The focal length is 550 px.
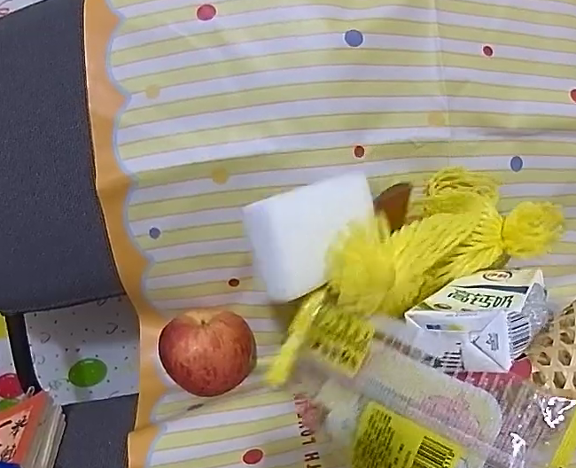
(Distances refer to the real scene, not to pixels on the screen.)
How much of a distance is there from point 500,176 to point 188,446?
0.355 metres

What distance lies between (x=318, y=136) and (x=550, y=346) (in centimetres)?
23.5

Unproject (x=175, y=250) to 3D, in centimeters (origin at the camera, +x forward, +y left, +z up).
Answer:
(45.7, 9.5, -1.1)

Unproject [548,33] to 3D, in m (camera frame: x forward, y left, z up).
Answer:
(0.461, -0.236, 0.209)

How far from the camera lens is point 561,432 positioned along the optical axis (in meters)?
0.228

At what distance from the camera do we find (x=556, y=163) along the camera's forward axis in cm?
47.9

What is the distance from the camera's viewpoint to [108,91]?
0.425 metres

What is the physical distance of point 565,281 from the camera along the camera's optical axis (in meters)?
0.533

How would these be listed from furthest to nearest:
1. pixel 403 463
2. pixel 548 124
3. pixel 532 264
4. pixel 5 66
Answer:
pixel 532 264 > pixel 548 124 > pixel 5 66 > pixel 403 463

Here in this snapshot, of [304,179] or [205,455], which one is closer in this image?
[205,455]

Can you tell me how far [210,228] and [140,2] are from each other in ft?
0.679

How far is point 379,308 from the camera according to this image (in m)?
0.343

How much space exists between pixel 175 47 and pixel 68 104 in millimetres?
97

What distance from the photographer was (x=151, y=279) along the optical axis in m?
0.467

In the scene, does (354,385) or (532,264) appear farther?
(532,264)

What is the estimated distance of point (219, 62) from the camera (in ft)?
1.392

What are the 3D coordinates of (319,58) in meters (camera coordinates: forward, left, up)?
(0.424, -0.022, 0.143)

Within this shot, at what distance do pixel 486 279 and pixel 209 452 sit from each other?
0.793ft

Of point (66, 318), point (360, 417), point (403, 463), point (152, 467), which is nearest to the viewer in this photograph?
point (403, 463)

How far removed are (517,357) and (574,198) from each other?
0.866 feet

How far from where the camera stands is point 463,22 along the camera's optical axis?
1.467 feet

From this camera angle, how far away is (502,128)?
462 mm

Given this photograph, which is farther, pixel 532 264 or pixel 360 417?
pixel 532 264
